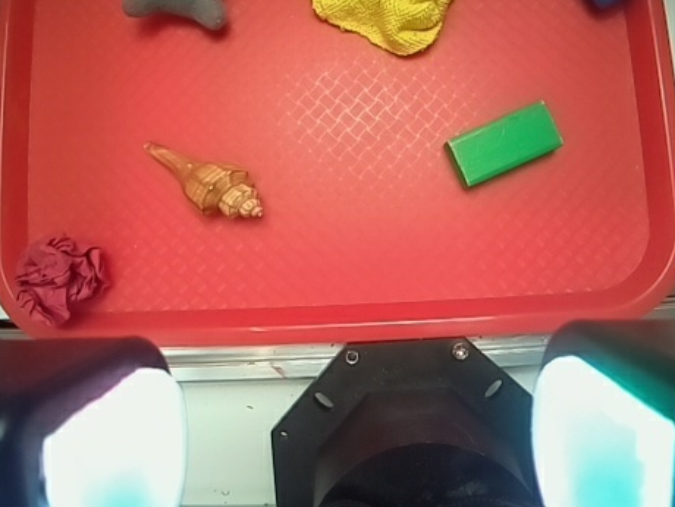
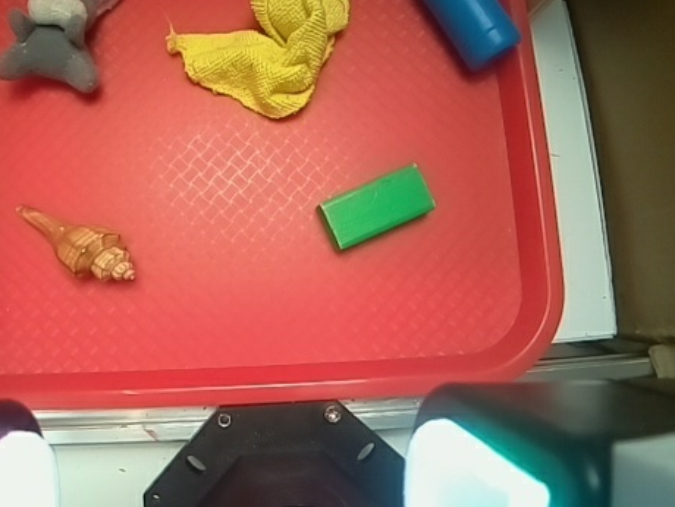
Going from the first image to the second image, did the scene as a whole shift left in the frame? yes
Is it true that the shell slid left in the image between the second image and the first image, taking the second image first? no
